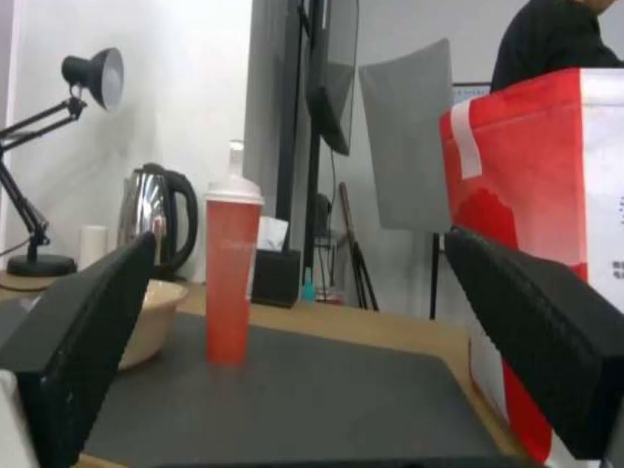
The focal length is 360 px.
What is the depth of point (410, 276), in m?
2.98
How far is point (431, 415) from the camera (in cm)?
41.7
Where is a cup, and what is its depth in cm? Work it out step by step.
Pixel: (231, 276)
Edges: (206, 252), (254, 252)
Size in the image = 254 - 206 = 48 px
Actual size ~ 6.6 cm
Distance = focal length * actual size / size in the image = 360 * 6.6 / 48 = 49.5 cm
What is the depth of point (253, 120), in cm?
103.4
